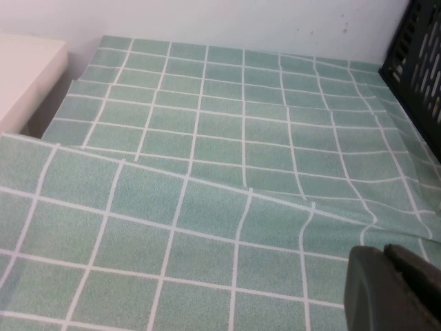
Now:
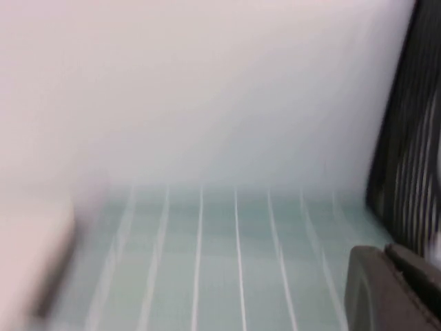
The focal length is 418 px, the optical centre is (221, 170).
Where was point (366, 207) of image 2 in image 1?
[382, 74]
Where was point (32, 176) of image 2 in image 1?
[19, 12]
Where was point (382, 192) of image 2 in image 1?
[403, 58]
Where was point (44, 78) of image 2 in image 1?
out of view
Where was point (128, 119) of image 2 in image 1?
out of view
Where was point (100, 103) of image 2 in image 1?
out of view
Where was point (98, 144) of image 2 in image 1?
out of view
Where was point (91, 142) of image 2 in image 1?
out of view
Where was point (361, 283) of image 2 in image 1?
on the gripper
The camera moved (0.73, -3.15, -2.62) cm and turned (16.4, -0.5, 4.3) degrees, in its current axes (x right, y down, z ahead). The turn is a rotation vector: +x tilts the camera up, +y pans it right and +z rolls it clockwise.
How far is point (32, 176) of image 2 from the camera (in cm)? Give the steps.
In image 1: (19, 12)
Lens distortion: small
With the camera's turn undone = (19, 12) rotated by (-16.4, 0.5, -4.3) degrees = (29, 153)
Disparity in y = 153 − 176 = -23 px
Pixels from centre = 153 − 170 = -17 px
Depth = (focal length × move down − pixels from centre × move ahead) ÷ disparity = (418 × (-3.15) − (-17) × (-2.62)) ÷ (-23) = (-1316.7 − 44.54) ÷ (-23) = -1361.24 ÷ (-23) = 59.2 cm
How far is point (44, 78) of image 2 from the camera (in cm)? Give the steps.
In image 1: out of view, so can't triangulate
Estimated depth ≈ 54.4 cm
